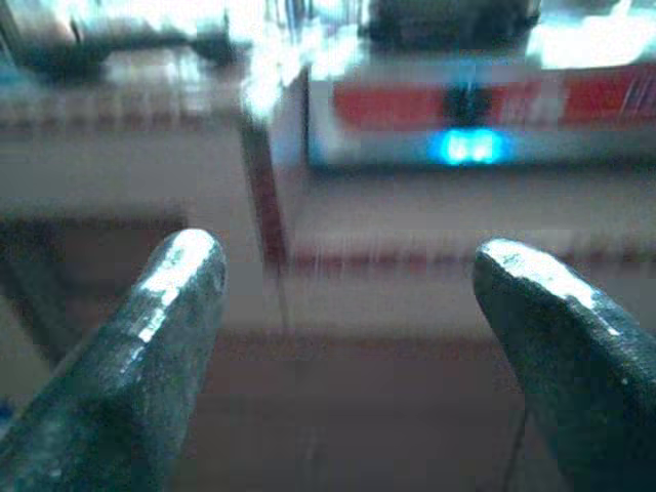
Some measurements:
How far is the surface at (224, 204) to the surface at (529, 259) in centimeters? Return JSON. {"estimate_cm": 24.2}
What's the distance to the surface at (78, 125) from the camera position in centimeters? Return JSON. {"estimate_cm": 27.6}
What is the depth value of the surface at (529, 259) in centimeters? Return JSON. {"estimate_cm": 8.6}
Depth reading at the surface at (261, 267) in centimeters? Return JSON. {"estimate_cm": 32.7}
Looking at this photo, what's the depth of the surface at (549, 306) in centimeters? Return JSON. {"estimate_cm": 7.3}
Depth reading at the surface at (224, 204) in centimeters? Return JSON. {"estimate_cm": 29.6}
